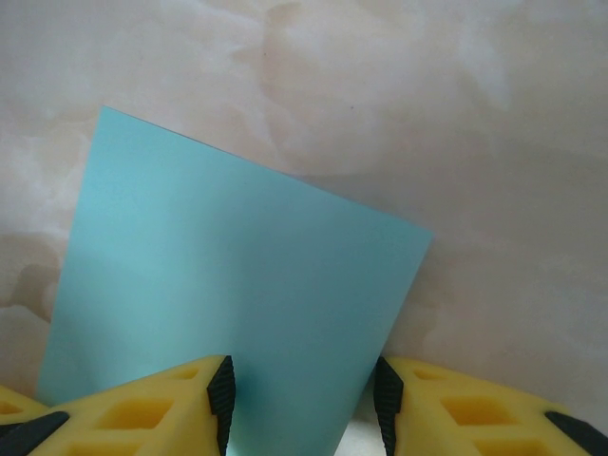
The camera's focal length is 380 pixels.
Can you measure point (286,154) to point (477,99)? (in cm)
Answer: 4.4
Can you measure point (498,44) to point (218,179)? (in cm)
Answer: 7.0
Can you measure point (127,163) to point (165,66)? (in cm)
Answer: 2.8
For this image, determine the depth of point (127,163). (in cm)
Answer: 10.2
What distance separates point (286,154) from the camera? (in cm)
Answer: 9.1
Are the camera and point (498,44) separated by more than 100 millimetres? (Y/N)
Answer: N
